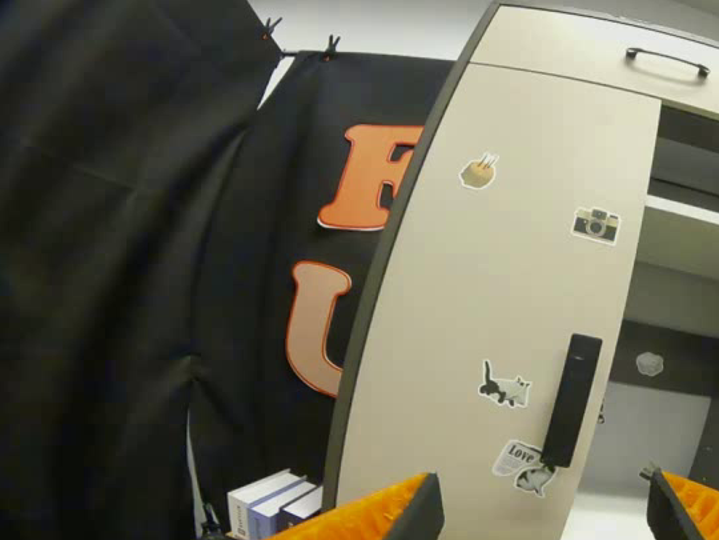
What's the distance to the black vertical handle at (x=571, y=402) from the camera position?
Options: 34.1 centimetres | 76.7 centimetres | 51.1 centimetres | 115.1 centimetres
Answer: 34.1 centimetres
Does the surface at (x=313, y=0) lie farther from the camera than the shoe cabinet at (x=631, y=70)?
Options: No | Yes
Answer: Yes
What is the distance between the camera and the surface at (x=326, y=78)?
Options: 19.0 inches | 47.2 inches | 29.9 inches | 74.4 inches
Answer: 47.2 inches
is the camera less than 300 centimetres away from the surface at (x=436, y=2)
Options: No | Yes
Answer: Yes
